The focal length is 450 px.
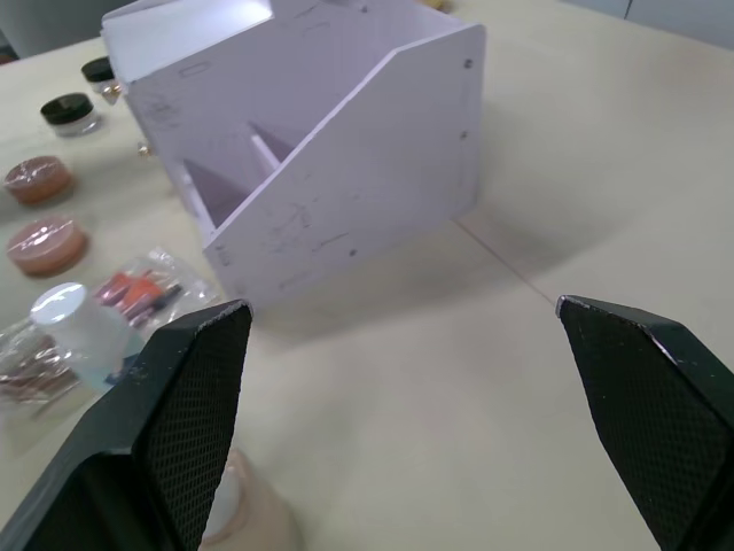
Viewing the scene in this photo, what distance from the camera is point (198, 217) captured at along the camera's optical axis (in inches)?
10.80

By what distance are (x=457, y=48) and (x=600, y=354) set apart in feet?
0.703

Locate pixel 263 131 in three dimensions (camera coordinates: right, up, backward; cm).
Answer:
(-7.9, 10.5, -33.9)

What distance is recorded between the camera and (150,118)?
0.991 ft

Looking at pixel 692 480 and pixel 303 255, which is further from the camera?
pixel 303 255

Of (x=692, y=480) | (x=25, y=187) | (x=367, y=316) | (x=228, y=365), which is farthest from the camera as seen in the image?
(x=25, y=187)

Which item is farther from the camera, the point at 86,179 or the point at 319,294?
the point at 86,179

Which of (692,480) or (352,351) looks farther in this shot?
(352,351)

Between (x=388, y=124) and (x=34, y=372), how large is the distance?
274 mm

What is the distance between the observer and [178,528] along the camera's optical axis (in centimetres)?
6.2

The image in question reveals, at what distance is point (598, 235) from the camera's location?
0.314m

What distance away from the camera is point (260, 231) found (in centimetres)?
26.3

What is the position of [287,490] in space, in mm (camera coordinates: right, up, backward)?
(-40, -109, -222)

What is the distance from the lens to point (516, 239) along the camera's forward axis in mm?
322

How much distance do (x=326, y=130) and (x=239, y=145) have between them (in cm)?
12.4

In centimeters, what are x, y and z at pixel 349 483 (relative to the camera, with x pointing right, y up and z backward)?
(-0.9, -10.5, -22.1)

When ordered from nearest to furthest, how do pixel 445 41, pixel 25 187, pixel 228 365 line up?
pixel 228 365, pixel 445 41, pixel 25 187

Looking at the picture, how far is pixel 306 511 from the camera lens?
0.703ft

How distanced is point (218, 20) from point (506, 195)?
25.7 centimetres

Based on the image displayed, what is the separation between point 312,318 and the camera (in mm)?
295

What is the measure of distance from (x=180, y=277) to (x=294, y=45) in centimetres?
18.6

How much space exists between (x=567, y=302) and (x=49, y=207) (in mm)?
480

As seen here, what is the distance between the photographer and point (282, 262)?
0.287 metres
